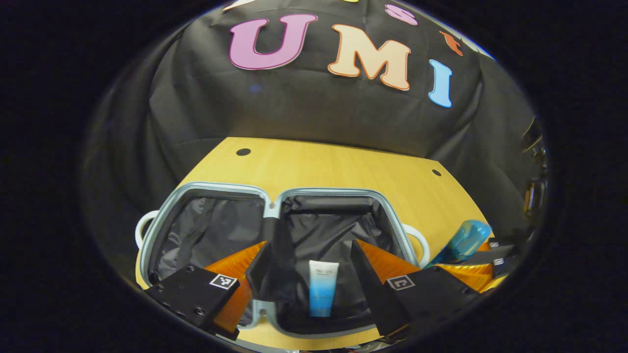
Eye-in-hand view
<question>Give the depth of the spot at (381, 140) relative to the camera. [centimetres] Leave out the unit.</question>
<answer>63.8</answer>
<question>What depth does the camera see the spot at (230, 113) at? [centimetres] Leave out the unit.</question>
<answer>52.4</answer>
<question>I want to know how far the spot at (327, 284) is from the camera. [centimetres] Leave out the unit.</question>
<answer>20.3</answer>
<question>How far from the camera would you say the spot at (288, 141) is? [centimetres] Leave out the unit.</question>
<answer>64.0</answer>
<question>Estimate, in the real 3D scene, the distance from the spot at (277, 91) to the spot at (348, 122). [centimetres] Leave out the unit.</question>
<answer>30.4</answer>
